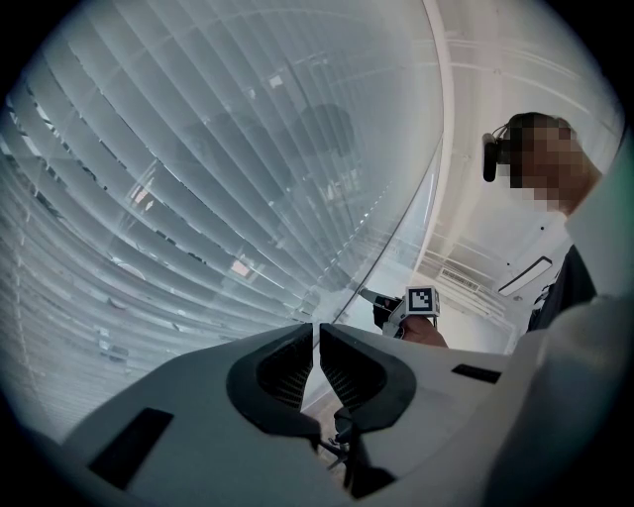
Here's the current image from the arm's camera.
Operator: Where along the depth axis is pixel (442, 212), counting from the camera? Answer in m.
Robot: Depth: 2.145 m.
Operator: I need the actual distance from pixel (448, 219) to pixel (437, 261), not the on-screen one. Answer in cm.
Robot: I'd say 114.5 cm.
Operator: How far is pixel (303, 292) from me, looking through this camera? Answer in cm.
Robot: It's about 26.9 cm away.
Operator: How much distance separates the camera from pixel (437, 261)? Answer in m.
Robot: Somewhere near 2.842 m.
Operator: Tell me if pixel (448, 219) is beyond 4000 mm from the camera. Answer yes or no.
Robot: No
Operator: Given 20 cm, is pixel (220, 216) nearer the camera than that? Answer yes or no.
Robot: Yes
